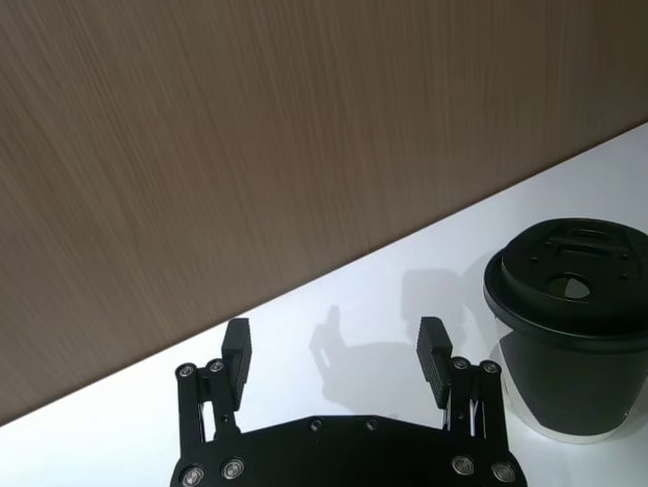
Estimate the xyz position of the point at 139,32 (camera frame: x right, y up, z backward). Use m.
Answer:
(-0.130, 0.148, -0.287)

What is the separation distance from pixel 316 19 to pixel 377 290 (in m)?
0.24

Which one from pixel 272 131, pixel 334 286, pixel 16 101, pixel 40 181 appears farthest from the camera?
pixel 334 286

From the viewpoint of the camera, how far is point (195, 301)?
1.253ft

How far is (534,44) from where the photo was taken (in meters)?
0.46

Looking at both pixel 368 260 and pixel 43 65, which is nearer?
pixel 43 65

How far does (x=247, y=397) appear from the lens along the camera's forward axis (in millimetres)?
314

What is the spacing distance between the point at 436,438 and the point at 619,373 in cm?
12.6

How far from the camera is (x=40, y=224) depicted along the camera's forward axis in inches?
11.80

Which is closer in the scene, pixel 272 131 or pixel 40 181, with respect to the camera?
pixel 40 181

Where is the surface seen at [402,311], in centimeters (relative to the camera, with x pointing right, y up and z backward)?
(6.9, -6.0, -36.2)

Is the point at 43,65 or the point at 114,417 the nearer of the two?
the point at 43,65

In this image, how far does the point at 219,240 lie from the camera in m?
0.37

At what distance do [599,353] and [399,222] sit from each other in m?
0.30

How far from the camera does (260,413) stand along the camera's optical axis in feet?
0.98

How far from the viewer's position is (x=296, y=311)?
0.39 metres

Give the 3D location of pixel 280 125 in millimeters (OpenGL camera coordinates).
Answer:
(-38, 102, -359)

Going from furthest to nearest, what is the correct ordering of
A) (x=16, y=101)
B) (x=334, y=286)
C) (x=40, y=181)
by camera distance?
(x=334, y=286) > (x=40, y=181) > (x=16, y=101)

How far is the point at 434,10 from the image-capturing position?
0.39 m

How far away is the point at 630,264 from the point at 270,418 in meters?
0.24

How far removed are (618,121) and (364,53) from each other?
1.450 ft

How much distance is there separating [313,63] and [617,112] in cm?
48.0

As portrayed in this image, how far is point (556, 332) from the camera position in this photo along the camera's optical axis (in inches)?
7.18
